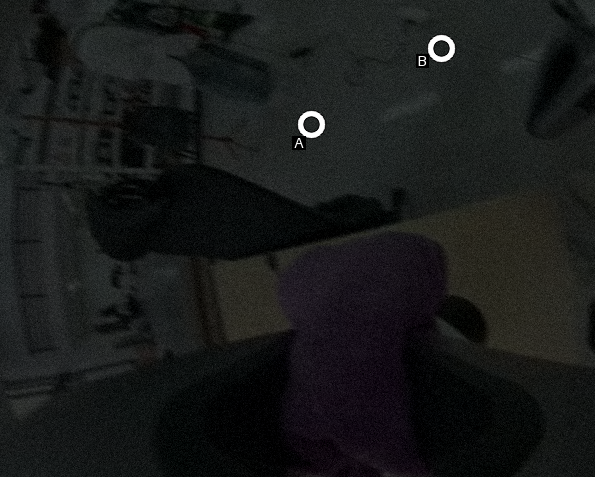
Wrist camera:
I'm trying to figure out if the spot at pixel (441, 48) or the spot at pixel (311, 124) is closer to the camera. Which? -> Pretty sure it's the spot at pixel (441, 48).
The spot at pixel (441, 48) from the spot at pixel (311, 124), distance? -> I'd say 88.9 centimetres.
